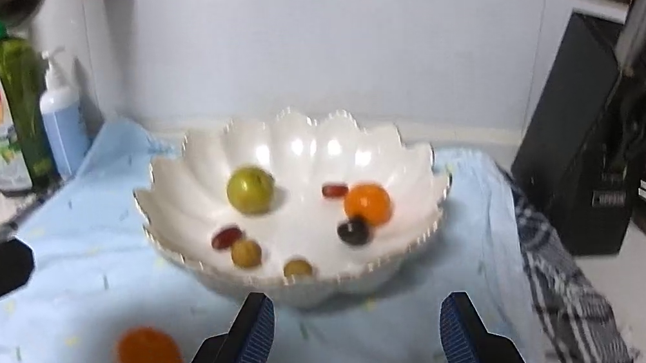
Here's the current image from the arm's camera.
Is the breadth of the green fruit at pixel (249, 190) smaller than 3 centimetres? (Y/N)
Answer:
N.
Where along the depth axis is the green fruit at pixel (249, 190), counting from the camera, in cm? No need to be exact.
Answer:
37 centimetres.
